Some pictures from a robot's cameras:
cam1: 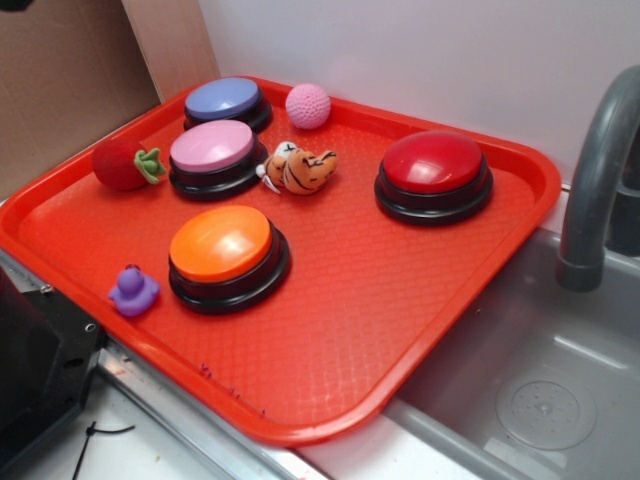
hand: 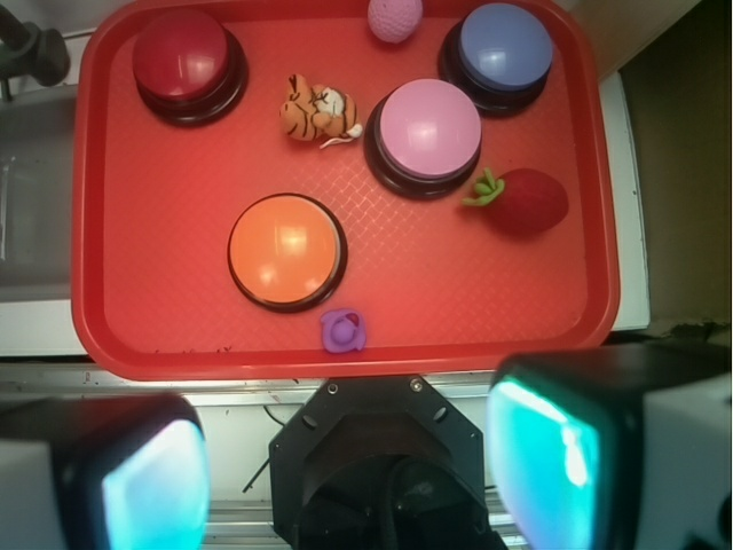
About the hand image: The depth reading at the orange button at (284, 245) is 253 millimetres.
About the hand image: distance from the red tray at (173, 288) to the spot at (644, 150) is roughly 398 millimetres
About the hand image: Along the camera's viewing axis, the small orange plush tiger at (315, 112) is 265 millimetres out.
